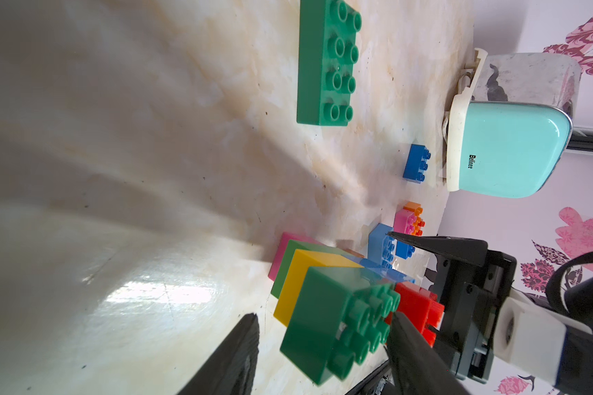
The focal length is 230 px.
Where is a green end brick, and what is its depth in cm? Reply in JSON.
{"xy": [331, 22], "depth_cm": 12.3}
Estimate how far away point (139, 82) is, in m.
0.080
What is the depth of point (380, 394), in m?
0.471
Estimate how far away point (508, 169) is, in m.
0.470
